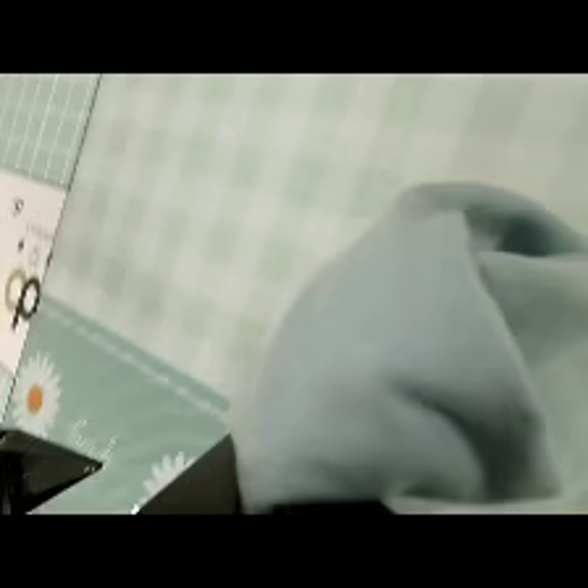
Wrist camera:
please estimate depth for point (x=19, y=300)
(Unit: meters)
about 0.883 m
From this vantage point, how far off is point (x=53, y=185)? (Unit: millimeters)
about 855 mm
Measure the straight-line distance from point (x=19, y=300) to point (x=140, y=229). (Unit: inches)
about 10.8 in
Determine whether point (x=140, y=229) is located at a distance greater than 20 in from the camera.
yes
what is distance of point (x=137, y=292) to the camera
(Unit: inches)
about 28.1 in
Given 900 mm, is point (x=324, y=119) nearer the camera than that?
yes
